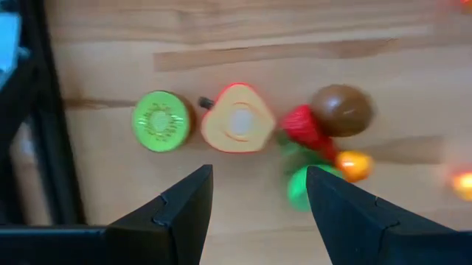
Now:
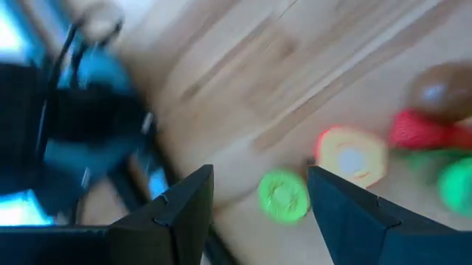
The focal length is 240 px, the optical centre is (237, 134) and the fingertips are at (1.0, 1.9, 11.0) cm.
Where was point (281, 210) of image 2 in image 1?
[151, 134]
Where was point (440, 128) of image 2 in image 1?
[319, 133]
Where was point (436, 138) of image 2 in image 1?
[312, 139]
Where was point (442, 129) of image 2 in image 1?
[320, 135]
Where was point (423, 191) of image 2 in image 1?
[278, 176]
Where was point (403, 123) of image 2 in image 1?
[298, 115]
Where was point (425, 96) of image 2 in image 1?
[325, 103]
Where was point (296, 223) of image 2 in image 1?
[159, 156]
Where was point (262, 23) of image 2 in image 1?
out of view
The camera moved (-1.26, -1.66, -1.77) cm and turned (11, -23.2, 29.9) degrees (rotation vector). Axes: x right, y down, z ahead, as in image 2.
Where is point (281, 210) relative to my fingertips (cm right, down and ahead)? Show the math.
In image 1: (151, 134)
Lens distortion: small
Without the rotation = (151, 134) rotated by (-11, 23.2, -29.9) degrees = (270, 196)
Disparity in y = 196 − 210 = -14 px
Pixels from centre = 196 − 134 = 62 px
Depth = (focal length × move down − pixels from centre × move ahead) / disparity = (240 × (-1.66) − 62 × (-1.77)) / (-14) = (-398.4 − (-109.74)) / (-14) = -288.66 / (-14) = 20.6 cm
Right of the camera = (x − centre x) × depth / focal length = (281 − 237) × 20.6 / 240 = 3.8 cm
Down from the camera = (y − centre y) × depth / focal length = (210 − 134) × 20.6 / 240 = 6.5 cm
From the fingertips = (right, down, depth) − fingertips = (3.8, 6.5, 20.6) − (1.0, 1.9, 11.0) = (2.8, 4.6, 9.6) cm
Would closing now pinch that exact spot? no
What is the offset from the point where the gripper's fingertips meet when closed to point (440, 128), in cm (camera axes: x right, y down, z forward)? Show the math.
In image 1: (319, 133)
Lens distortion: small
Without the rotation = (319, 133) rotated by (-11, 23.2, -29.9) degrees = (446, 102)
Disparity in y = 102 − 128 = -26 px
Pixels from centre = 102 − 134 = -32 px
Depth = (focal length × move down − pixels from centre × move ahead) / disparity = (240 × (-1.66) − (-32) × (-1.77)) / (-26) = (-398.4 − 56.64) / (-26) = -455.04 / (-26) = 17.5 cm
Right of the camera ≈ 15.1 cm
Down from the camera ≈ -0.4 cm
From the fingertips = (right, down, depth) − fingertips = (15.1, -0.4, 17.5) − (1.0, 1.9, 11.0) = (14.1, -2.3, 6.5) cm
Would closing now pinch that exact spot? no
